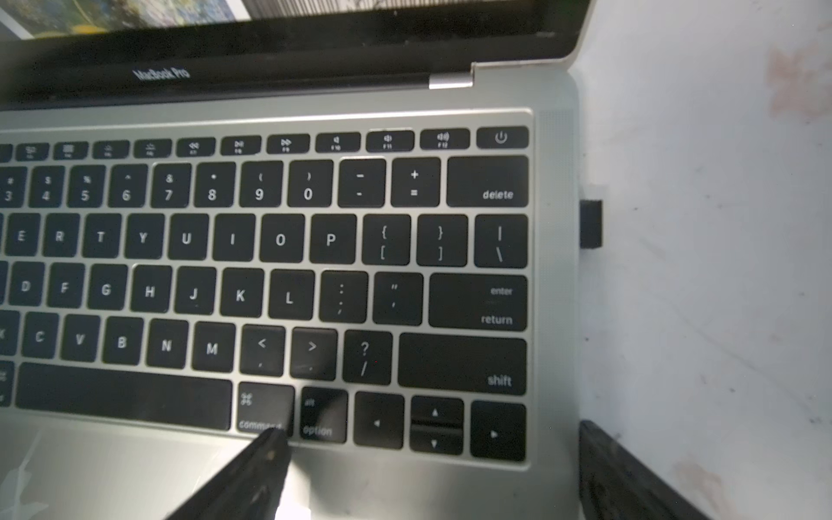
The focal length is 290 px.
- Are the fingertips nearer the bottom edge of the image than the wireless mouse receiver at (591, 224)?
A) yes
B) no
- A)
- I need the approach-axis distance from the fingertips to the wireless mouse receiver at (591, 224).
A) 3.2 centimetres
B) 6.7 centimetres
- A)
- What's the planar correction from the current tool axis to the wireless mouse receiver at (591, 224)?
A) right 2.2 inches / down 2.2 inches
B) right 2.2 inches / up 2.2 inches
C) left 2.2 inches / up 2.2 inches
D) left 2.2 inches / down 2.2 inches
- B)
